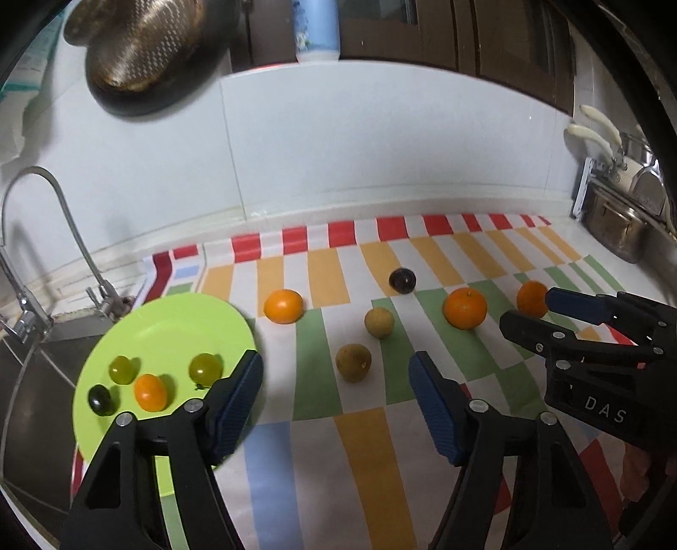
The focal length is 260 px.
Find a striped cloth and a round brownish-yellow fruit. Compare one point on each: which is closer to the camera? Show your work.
Striped cloth: at (337, 465), depth ≈ 14.4 cm
Round brownish-yellow fruit: at (353, 358), depth ≈ 18.6 cm
Compare the depths: 14.4 < 18.6
Answer: striped cloth
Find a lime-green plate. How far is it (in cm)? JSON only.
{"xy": [165, 333], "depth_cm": 23.5}
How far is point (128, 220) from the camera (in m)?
0.299
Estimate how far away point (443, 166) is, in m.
0.346
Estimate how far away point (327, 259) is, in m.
0.325
